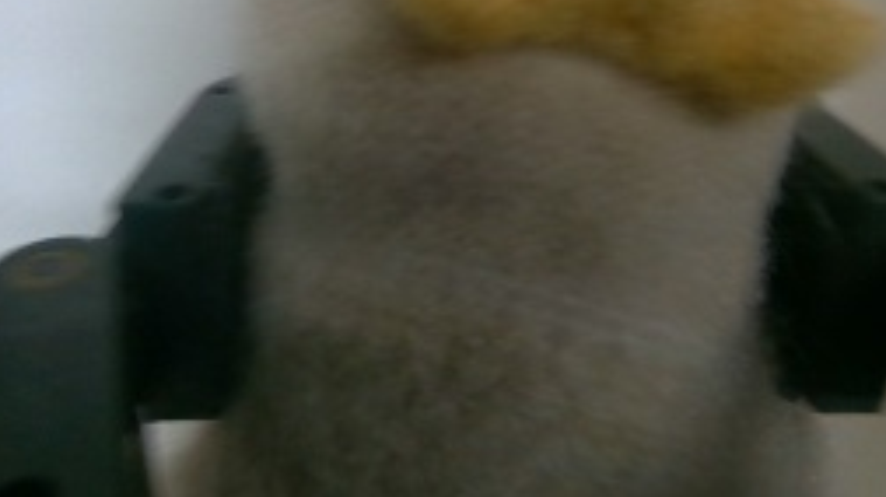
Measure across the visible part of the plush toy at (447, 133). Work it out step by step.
Real size ≈ 5.5 cm
Edges: (253, 115), (779, 166)
Size in pixels = sqrt((779 - 253)^2 + (166 - 115)^2) = 528 px
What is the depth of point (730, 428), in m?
0.075
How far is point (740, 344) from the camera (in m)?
0.077
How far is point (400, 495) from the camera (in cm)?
7.2
